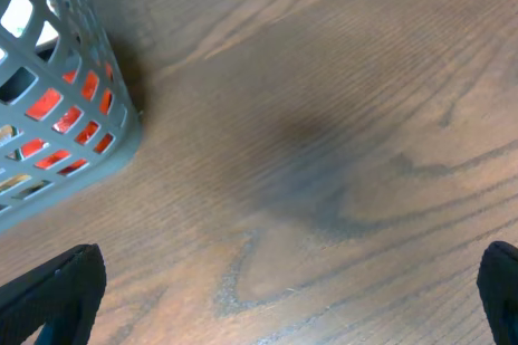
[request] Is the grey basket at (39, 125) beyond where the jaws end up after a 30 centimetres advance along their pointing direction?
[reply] no
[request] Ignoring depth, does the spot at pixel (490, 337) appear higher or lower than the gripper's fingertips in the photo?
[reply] lower
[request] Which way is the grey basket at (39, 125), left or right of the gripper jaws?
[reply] left
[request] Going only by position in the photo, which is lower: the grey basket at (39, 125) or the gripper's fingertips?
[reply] the gripper's fingertips
